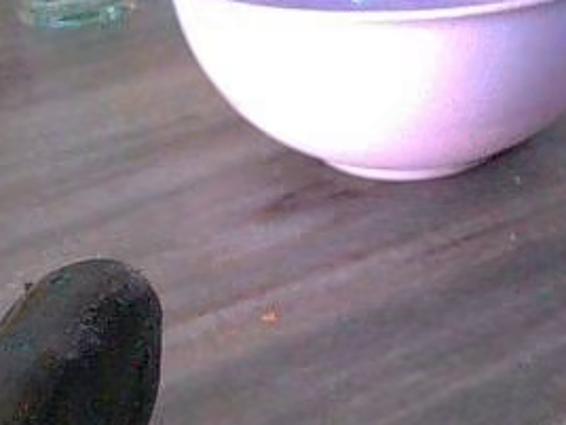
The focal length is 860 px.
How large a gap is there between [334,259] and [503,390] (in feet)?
0.212

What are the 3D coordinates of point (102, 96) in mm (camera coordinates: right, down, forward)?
(-69, -45, 345)

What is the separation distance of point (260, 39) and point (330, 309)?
68mm

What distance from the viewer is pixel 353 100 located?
0.704 ft

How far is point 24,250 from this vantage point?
249 mm

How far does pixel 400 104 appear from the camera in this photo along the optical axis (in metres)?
0.213

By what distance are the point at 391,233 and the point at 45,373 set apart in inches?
6.52

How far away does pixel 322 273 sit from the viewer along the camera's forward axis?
218 millimetres

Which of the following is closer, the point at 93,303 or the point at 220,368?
the point at 93,303

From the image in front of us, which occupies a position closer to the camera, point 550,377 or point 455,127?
point 550,377

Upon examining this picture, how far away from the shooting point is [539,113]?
0.226 meters

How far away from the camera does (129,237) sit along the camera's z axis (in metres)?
0.247

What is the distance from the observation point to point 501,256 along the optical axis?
0.703 feet

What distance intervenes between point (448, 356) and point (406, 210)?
0.207ft

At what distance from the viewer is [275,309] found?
208 millimetres

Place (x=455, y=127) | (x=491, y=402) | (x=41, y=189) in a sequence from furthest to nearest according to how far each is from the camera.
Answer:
(x=41, y=189), (x=455, y=127), (x=491, y=402)

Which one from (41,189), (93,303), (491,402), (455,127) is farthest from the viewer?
(41,189)

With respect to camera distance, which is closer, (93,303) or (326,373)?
(93,303)

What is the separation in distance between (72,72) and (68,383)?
0.312m

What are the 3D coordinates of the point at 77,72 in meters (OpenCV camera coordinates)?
(-0.084, -0.057, 0.370)

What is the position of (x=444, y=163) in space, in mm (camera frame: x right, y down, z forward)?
(46, -13, 237)

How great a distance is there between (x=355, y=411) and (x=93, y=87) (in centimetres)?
21.9

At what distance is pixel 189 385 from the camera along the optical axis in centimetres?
18.8
